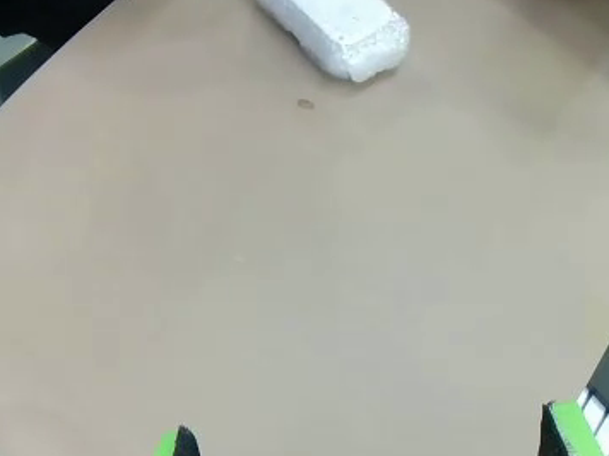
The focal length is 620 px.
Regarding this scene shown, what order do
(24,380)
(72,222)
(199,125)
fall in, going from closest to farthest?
(24,380)
(72,222)
(199,125)

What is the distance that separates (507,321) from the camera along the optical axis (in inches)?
20.18

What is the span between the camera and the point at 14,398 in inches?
18.44

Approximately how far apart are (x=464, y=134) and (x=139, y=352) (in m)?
0.356

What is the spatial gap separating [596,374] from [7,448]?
0.604 meters

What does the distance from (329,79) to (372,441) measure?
33.6cm

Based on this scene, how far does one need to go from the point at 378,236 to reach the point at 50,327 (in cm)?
29.3

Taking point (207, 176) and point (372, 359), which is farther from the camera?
point (207, 176)

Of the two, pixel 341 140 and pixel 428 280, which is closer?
pixel 428 280

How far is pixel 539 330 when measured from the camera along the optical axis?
511 mm

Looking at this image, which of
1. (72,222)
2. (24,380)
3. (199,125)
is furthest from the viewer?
(199,125)

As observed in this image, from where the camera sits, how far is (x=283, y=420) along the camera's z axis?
0.476 meters

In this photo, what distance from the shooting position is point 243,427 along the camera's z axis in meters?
0.473

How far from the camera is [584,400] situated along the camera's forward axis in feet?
2.063

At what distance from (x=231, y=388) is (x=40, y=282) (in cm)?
19.1

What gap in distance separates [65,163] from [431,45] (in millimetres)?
378

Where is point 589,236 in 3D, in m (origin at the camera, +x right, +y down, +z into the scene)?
(0.269, 0.006, 0.544)

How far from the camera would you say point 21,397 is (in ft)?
1.539

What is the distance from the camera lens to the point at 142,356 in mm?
488

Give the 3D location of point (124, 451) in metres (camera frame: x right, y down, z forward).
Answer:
(-0.146, 0.178, 0.460)

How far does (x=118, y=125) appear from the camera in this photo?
558 millimetres

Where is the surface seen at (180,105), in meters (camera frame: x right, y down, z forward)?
(-0.117, -0.116, 0.568)

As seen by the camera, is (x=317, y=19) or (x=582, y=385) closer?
(x=582, y=385)
